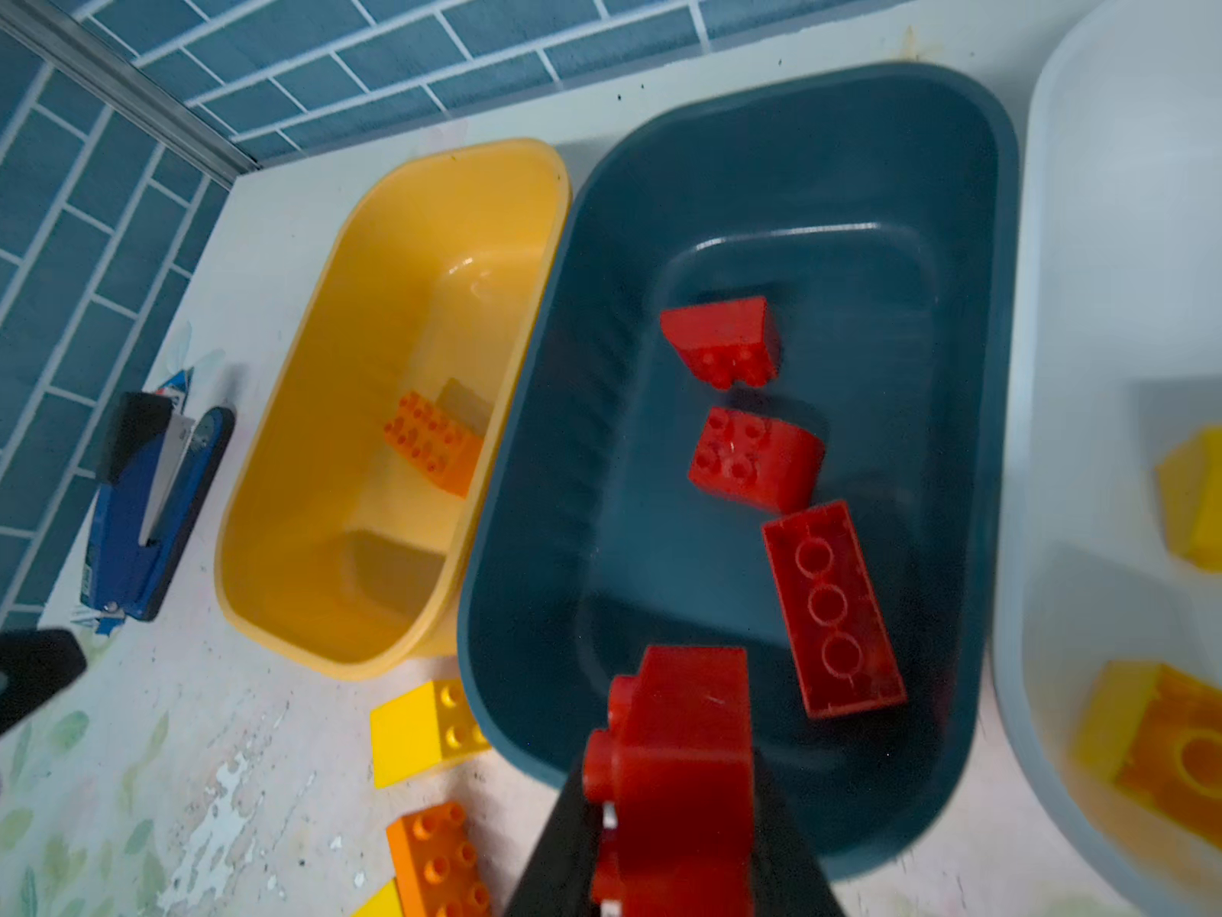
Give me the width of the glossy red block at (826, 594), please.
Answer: 0.032 metres or so.
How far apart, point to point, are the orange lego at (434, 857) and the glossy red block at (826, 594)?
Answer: I get 0.191 metres.
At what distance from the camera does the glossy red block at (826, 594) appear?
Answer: 0.184 metres or so.
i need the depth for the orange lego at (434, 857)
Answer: Looks like 0.214 metres.
